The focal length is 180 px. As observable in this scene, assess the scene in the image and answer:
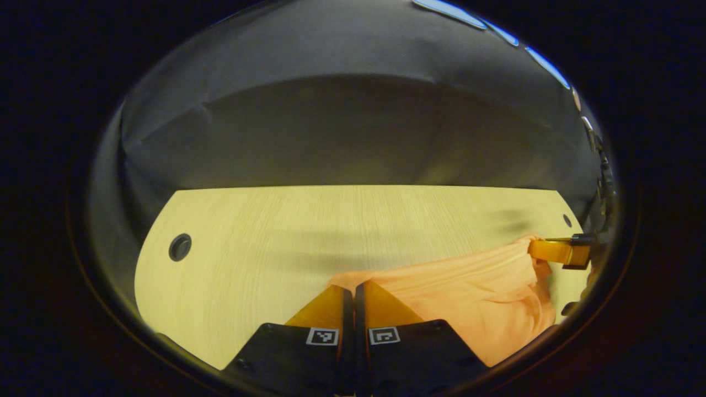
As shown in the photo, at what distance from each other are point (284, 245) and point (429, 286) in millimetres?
198

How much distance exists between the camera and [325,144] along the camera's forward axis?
25.0 cm

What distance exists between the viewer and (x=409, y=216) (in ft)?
0.89

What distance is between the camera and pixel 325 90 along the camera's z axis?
0.18 m

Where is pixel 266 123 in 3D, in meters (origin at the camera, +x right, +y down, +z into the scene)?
(-0.127, -0.131, 0.213)

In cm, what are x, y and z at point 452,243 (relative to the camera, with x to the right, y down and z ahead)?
(15.2, 7.2, 23.3)

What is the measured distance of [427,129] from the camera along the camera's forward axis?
229 mm

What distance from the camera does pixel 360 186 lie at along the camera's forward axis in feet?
1.04

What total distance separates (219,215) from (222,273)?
0.13m

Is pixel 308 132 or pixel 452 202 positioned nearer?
pixel 308 132

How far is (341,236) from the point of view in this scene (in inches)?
9.57

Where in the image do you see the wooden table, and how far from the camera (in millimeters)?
[265, 232], 241 millimeters

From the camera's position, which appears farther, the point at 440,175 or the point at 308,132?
the point at 440,175

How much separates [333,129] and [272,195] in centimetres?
17.2

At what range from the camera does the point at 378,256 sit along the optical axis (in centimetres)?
22.0

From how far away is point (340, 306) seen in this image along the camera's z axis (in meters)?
0.09

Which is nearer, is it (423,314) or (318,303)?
(318,303)

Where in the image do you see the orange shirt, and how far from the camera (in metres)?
[480, 297], 0.146 metres

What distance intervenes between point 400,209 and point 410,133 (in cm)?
13.8
